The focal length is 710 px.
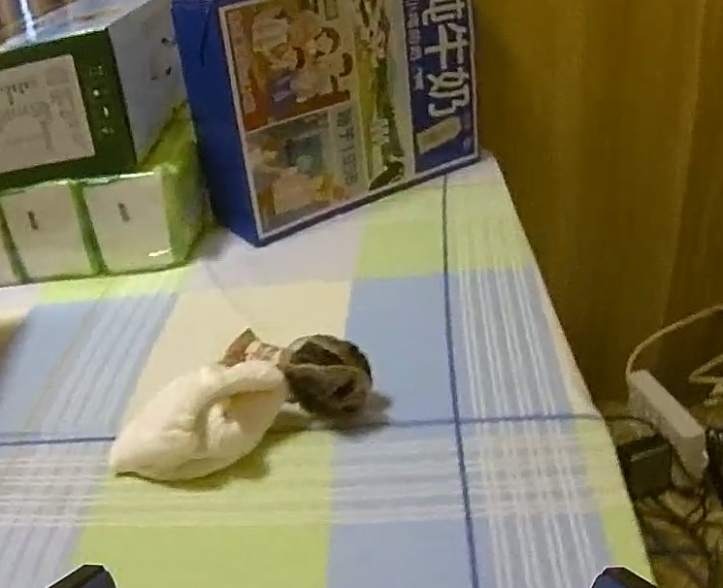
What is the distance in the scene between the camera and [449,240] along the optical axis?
638 millimetres

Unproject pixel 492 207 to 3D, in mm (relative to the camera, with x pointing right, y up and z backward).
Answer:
(125, 85, -689)

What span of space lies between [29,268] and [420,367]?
1.285 feet

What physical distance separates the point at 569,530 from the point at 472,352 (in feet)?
0.546

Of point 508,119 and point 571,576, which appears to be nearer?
point 571,576

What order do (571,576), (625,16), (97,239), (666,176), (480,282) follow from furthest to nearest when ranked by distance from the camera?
1. (666,176)
2. (625,16)
3. (97,239)
4. (480,282)
5. (571,576)

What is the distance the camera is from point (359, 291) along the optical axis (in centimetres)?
57.6

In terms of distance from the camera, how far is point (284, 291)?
590 mm

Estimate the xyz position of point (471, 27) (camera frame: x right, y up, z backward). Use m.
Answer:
(0.110, 0.274, -0.702)

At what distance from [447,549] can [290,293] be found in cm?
28.1

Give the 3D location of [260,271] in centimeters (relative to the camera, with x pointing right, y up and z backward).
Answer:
(-8.6, 2.0, -61.8)

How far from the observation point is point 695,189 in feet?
2.812

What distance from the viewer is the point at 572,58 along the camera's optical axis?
2.524 feet

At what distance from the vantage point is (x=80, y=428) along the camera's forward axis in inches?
18.36

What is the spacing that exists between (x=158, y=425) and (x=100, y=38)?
32.6cm

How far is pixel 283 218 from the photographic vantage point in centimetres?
65.9

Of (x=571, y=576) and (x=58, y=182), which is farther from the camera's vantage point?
(x=58, y=182)

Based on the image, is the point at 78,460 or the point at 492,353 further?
the point at 492,353

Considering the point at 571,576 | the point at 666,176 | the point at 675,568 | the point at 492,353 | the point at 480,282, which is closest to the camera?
the point at 571,576

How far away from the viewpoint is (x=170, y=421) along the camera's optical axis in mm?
395

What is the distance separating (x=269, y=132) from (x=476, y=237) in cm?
20.1

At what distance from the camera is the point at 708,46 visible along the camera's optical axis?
0.759 m

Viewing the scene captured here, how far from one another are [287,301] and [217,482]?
0.193 meters
